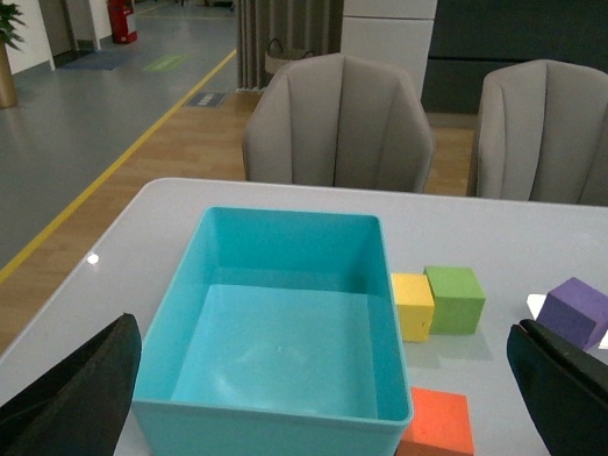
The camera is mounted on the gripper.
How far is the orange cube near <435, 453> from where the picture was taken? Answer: Roughly 391 mm from the viewpoint.
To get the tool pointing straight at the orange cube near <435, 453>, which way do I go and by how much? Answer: Go 124 mm right and 286 mm down.
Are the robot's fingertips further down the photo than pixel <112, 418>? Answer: No.
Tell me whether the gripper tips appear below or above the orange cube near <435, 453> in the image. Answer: In the image, the gripper tips are above the orange cube near <435, 453>.
